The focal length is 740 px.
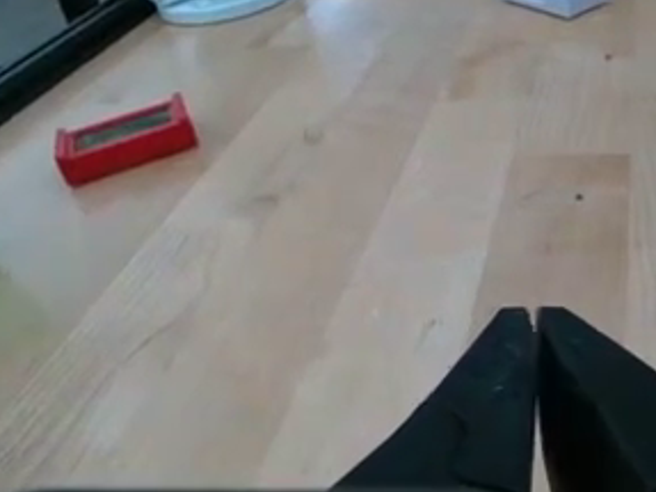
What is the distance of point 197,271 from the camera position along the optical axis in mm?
289

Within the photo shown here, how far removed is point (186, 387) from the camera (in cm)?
24.1

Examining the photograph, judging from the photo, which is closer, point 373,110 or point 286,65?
point 373,110

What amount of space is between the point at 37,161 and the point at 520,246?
26.0cm

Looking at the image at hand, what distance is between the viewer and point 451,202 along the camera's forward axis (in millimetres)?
284

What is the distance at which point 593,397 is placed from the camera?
0.073 m

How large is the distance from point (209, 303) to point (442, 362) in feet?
0.300

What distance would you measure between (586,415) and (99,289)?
0.248 metres

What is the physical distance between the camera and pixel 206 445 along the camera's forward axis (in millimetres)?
221

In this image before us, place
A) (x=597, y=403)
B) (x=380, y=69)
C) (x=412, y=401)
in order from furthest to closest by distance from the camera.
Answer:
(x=380, y=69), (x=412, y=401), (x=597, y=403)

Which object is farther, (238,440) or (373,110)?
(373,110)

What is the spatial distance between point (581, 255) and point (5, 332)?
0.205 m

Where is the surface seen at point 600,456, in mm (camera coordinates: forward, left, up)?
(68, -26, -20)

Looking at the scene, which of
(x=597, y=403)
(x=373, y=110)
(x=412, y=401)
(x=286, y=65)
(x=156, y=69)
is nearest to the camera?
(x=597, y=403)

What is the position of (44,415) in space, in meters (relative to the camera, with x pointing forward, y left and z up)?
(0.247, 0.085, -0.051)

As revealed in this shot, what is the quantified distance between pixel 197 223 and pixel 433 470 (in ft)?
0.863

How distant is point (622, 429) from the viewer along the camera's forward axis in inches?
2.58

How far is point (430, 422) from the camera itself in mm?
71

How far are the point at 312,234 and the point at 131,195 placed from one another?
0.332 ft

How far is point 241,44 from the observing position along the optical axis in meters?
0.469

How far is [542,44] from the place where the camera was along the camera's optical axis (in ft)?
1.234

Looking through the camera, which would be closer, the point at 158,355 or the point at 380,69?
the point at 158,355

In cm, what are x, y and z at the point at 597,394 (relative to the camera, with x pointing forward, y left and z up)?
(7.3, -2.8, -1.5)
